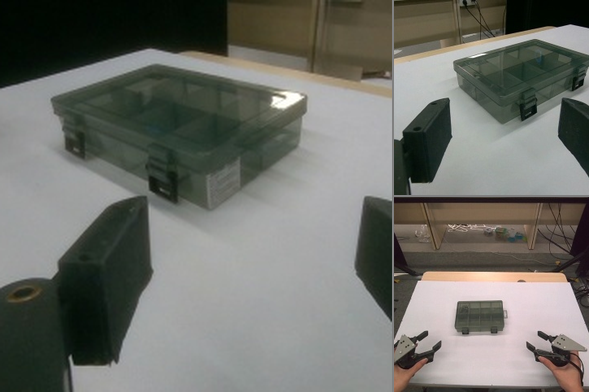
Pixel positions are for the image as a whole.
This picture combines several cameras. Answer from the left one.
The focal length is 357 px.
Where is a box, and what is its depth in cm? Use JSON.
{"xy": [180, 130], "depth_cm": 26.2}
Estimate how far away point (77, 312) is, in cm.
6.8
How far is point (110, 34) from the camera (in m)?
1.00
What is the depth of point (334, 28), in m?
1.63
